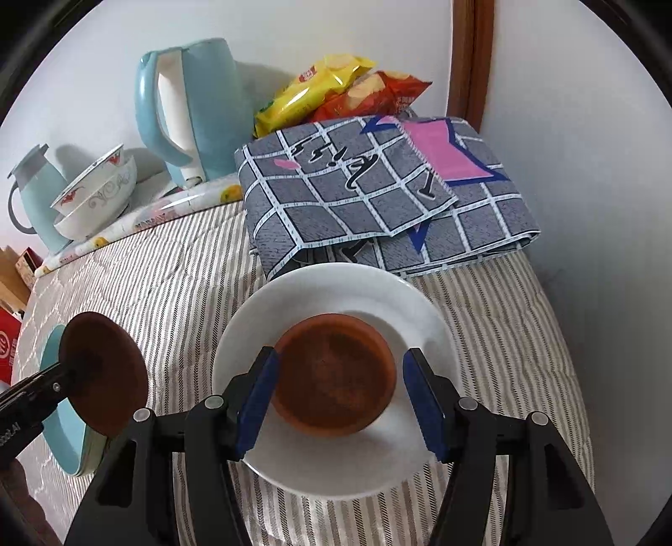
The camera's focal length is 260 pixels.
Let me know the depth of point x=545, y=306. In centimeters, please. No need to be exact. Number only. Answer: 18
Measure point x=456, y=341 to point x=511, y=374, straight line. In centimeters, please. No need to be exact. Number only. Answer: 5
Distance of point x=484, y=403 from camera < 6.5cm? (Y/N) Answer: N.
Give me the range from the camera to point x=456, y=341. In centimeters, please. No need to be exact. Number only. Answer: 17
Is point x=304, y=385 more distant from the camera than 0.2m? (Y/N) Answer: N.
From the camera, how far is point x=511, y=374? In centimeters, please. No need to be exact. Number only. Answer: 16
